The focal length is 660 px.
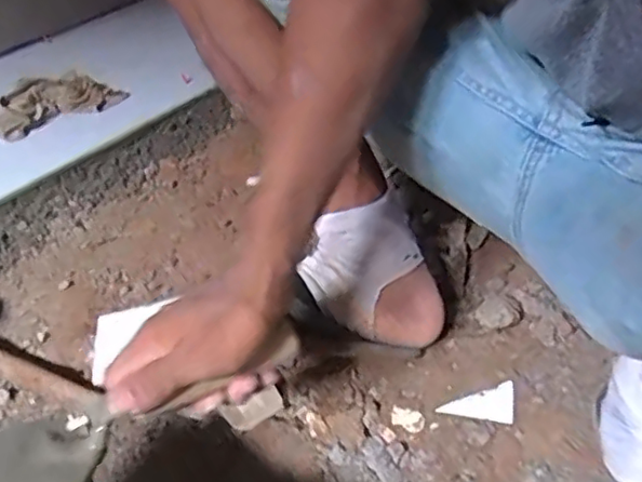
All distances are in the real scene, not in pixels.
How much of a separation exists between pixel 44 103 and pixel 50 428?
0.777 metres

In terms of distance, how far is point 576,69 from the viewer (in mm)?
336

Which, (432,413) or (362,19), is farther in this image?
(432,413)

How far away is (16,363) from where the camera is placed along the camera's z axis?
0.670 m

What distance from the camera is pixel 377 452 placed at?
0.584 m

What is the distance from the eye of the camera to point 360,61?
1.341 ft

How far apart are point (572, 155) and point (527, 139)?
3.6 cm

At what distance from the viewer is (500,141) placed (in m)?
0.462

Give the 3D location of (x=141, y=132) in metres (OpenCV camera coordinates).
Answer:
(-0.295, -0.178, 1.054)

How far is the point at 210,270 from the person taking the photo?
0.806 m

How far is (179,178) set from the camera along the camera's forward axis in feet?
3.186

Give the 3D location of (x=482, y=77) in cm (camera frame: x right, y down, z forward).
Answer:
(11.2, -11.4, 46.4)

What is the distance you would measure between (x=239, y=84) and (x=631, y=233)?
0.357 m

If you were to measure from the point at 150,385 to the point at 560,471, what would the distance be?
13.64 inches

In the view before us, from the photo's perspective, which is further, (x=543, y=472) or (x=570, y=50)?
(x=543, y=472)

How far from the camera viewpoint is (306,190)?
431 millimetres

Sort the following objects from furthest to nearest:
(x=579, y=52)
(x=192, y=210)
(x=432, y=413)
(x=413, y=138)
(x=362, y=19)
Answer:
(x=192, y=210) > (x=432, y=413) > (x=413, y=138) > (x=362, y=19) > (x=579, y=52)

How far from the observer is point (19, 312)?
0.782 m

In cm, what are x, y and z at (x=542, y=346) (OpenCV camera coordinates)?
(21.0, 10.0, 65.7)

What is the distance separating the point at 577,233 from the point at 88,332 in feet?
1.800

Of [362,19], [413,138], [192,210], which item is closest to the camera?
[362,19]

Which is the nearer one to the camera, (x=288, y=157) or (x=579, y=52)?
(x=579, y=52)

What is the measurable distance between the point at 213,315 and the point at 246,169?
57.3 cm
